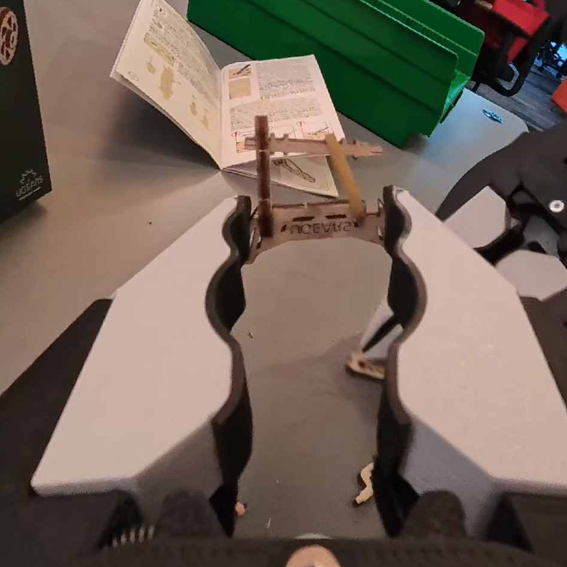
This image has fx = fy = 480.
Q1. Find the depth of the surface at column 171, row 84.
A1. 31cm

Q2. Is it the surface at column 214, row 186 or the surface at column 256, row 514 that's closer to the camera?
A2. the surface at column 256, row 514

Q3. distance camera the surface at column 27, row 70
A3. 20cm

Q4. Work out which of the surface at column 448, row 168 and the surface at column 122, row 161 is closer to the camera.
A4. the surface at column 122, row 161

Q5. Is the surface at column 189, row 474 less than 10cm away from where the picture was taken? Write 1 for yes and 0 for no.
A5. 1

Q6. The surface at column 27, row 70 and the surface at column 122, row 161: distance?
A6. 9cm

